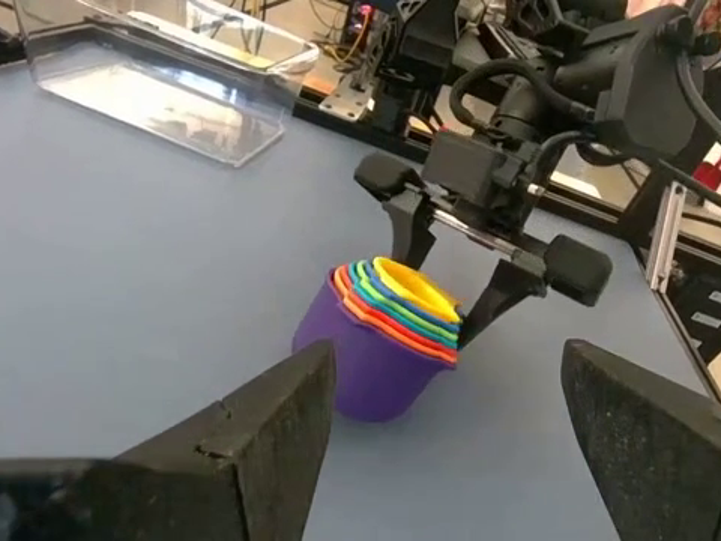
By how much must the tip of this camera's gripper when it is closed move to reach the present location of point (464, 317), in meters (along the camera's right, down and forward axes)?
(0.049, 0.011, 0.210)

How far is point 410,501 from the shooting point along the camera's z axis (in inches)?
10.23

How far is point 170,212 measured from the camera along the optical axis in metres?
0.397

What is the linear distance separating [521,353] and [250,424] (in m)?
0.353

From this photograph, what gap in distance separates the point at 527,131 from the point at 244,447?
288mm

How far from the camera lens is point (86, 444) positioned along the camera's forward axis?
0.787 ft

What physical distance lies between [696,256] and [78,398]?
0.717 metres

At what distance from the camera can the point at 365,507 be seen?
0.251m

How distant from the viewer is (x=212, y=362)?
29.6 cm

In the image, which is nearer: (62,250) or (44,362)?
(44,362)

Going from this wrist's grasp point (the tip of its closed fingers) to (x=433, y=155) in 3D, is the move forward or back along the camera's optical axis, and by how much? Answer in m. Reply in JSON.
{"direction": "forward", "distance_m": 0.172}

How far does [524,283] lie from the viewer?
28.7cm

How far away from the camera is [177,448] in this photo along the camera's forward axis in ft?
0.205

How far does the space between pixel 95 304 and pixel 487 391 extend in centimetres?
26.0

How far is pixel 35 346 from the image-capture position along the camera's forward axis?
0.273 m

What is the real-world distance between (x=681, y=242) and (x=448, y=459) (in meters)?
0.566

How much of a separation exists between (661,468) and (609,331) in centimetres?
43.3

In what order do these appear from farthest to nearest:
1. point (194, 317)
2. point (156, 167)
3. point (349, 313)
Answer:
point (156, 167) → point (194, 317) → point (349, 313)

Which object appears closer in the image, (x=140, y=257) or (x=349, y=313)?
(x=349, y=313)

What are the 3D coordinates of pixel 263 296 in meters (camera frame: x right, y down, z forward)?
(-0.067, 0.019, 0.352)

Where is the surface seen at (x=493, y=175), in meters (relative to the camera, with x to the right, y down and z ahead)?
(0.073, -0.052, 0.262)

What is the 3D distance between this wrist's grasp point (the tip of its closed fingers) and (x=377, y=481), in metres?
0.183

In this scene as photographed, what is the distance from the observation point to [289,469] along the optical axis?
0.078m

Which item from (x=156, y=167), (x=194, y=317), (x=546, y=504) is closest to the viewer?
(x=546, y=504)

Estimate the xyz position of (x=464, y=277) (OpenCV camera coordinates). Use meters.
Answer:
(0.099, 0.006, 0.450)

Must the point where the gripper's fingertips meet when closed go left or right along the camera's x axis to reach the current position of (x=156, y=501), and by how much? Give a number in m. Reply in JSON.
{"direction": "left", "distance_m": 0.039}

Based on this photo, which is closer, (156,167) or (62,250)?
(62,250)
